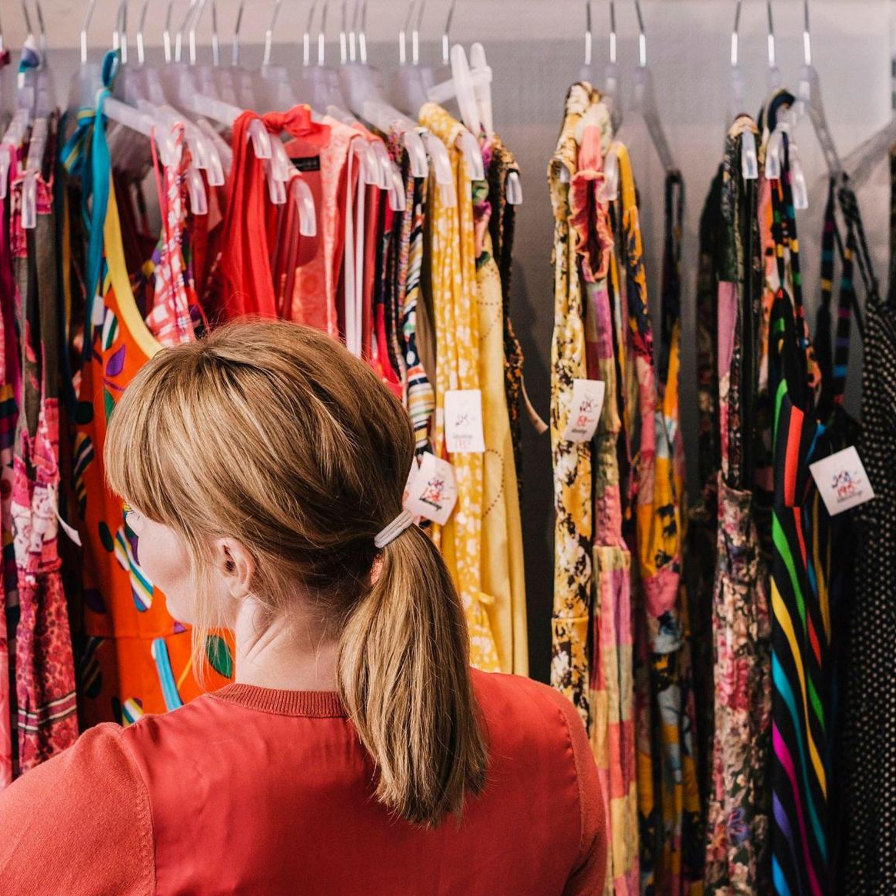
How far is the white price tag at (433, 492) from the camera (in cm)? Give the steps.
Opposite edges: (430, 452), (430, 521)
Physical size: about 7.3 cm
Size in the image = 521 - 452 = 69 px
Focal length: about 1460 px
Depth = focal length * physical size / size in the image = 1460 * 7.3 / 69 = 154.5 cm
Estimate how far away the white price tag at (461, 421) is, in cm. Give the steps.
Opposite edges: (461, 389), (465, 453)
Physical size: about 7.3 cm
Size in the image = sqrt((465 - 461)^2 + (453 - 389)^2) = 64 px
Depth = focal length * physical size / size in the image = 1460 * 7.3 / 64 = 166.5 cm
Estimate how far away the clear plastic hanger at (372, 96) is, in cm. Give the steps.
Opposite edges: (345, 3), (425, 177)
Physical size: about 24.2 cm
Size in the image = sqrt((425 - 345)^2 + (177 - 3)^2) = 192 px
Depth = focal length * physical size / size in the image = 1460 * 24.2 / 192 = 184.0 cm
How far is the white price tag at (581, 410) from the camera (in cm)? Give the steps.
Opposite edges: (590, 379), (577, 442)
Physical size: about 7.4 cm
Size in the image = sqrt((590 - 577)^2 + (442 - 379)^2) = 64 px
Depth = focal length * physical size / size in the image = 1460 * 7.4 / 64 = 168.8 cm
